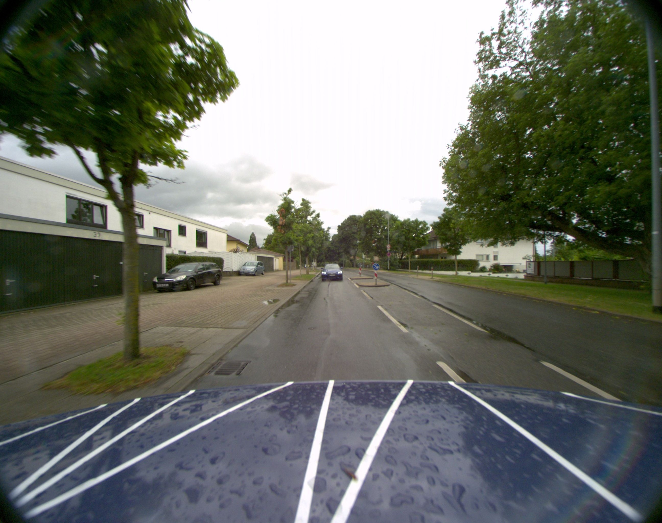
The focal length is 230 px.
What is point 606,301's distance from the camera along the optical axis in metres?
8.25

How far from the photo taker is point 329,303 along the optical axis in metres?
9.53

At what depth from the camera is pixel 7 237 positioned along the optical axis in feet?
23.0

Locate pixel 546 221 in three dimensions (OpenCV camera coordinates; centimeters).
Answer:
(1174, -235, 1272)

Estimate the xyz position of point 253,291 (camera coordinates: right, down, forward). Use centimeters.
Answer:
(-438, 150, 1287)

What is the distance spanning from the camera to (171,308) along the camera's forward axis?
793 cm

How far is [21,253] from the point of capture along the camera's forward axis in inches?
289

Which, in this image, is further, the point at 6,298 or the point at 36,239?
the point at 36,239

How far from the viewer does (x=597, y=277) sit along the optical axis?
15.9 metres

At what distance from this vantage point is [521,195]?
11765 mm

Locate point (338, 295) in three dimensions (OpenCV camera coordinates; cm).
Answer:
(30, 161, 1185)

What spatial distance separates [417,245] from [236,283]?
2574 cm

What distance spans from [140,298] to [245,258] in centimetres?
1653

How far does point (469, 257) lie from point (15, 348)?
1724 inches

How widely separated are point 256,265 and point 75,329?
19.5m

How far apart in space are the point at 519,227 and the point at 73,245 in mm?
20965

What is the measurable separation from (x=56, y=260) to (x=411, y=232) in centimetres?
3263

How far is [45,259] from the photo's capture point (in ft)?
26.0

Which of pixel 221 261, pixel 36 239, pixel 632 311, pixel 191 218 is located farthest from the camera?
pixel 191 218

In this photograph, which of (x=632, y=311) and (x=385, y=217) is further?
(x=385, y=217)

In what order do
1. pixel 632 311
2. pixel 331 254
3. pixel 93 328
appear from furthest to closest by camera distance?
1. pixel 331 254
2. pixel 632 311
3. pixel 93 328

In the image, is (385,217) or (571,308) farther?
(385,217)

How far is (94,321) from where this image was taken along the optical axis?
20.1 feet
